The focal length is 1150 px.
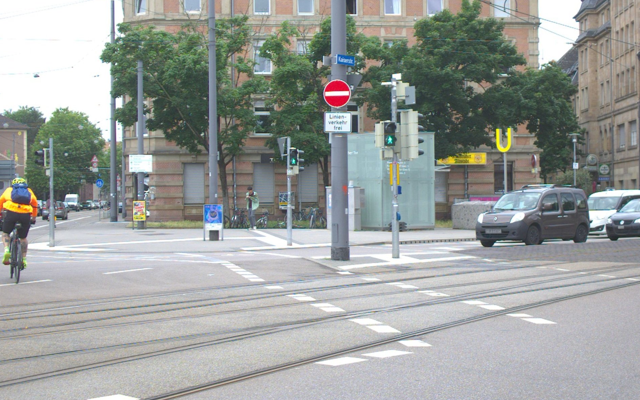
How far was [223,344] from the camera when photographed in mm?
11252

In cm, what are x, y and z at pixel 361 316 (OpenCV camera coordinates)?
(49, 138, 1367)

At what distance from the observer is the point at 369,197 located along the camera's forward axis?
156 ft

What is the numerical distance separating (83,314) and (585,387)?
7.11 metres

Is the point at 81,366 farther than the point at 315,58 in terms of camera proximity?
No

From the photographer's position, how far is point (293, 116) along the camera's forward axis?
61.0 m

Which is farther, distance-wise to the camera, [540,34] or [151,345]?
[540,34]

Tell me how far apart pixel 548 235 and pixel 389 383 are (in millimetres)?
25511

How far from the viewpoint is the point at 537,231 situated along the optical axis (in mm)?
33192

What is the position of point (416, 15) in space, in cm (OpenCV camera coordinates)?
(570, -1088, 6841)

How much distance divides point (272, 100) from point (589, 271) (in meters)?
46.9

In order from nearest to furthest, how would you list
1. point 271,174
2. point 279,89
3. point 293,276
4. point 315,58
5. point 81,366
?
point 81,366 < point 293,276 < point 315,58 < point 279,89 < point 271,174

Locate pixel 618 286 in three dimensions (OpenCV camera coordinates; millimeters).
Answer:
(4667, 1338, 18027)

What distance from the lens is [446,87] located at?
5807cm

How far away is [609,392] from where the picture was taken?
8544 millimetres

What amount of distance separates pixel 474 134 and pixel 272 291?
44341 millimetres

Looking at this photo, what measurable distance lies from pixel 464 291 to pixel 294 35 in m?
41.2

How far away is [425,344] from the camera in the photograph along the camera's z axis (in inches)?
438

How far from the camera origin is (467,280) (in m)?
19.4

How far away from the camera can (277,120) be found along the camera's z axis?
70449mm

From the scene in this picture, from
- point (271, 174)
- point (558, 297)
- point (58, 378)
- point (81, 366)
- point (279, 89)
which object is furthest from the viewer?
point (271, 174)

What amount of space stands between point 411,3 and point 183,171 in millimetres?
16727

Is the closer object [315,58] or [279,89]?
[315,58]
